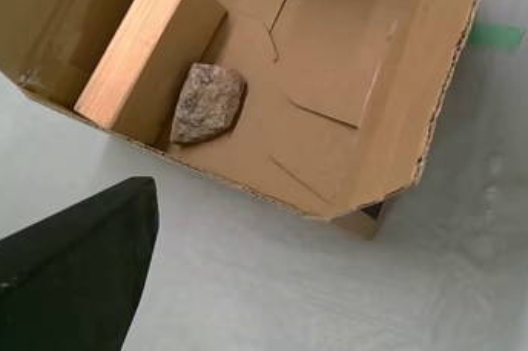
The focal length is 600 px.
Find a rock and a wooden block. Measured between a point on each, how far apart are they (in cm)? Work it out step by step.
Rock: at (214, 89), depth ≈ 44.1 cm
Wooden block: at (174, 17), depth ≈ 42.8 cm
Offset across the image ≈ 5.8 cm
Depth offset = 44.1 - 42.8 = 1.3 cm
Distance = √(offset across the image² + depth offset²) = √(5.8² + 1.3²) = 5.9 cm
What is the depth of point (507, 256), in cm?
37.0
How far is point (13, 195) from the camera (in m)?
0.491
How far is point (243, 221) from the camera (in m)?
0.426
